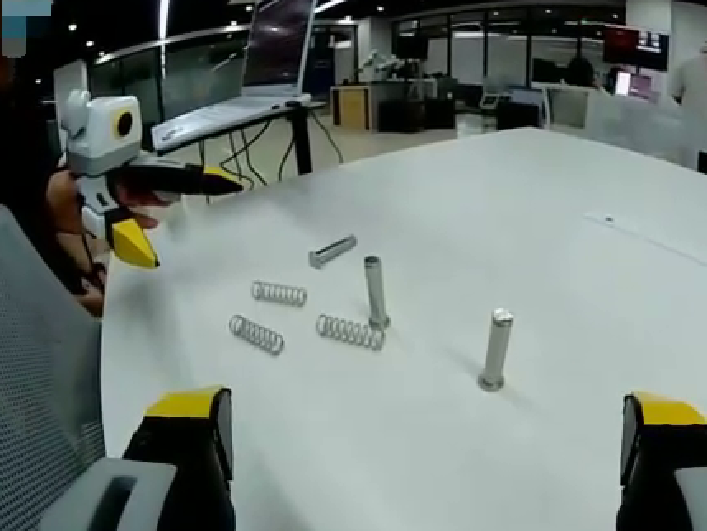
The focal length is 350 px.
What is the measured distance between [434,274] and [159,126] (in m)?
0.667

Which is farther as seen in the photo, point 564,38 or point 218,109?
point 564,38

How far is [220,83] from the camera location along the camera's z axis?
201.94 inches

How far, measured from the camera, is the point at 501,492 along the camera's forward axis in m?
0.140

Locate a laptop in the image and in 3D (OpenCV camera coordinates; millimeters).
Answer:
[277, 42], at (-163, -412, 553)

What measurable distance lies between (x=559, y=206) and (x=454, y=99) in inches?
205.02

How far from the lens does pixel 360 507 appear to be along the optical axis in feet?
0.488

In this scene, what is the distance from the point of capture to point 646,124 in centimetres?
80.6

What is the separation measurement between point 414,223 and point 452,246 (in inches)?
2.93

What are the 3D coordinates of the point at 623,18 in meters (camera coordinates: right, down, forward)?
(4.179, -4.076, 3.296)

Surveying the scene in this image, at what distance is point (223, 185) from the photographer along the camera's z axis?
0.347m

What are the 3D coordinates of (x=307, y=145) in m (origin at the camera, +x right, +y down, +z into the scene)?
(-0.112, -0.269, 0.762)

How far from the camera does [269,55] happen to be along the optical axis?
1.935 ft

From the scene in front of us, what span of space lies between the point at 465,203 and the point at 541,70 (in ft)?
17.249

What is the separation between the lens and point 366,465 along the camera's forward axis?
17.0 cm

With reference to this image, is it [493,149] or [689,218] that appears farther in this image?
[493,149]

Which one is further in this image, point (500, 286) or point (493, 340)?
point (500, 286)

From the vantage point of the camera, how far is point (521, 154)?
691 millimetres
